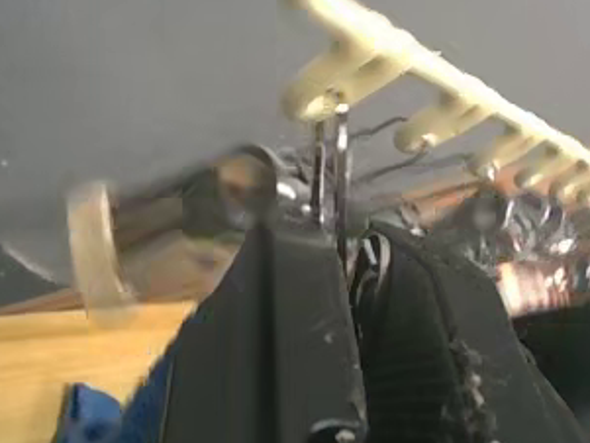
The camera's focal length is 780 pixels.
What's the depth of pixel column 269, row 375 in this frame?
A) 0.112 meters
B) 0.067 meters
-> B
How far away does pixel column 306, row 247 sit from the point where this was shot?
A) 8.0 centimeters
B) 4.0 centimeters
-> A
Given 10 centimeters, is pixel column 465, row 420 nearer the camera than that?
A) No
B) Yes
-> B
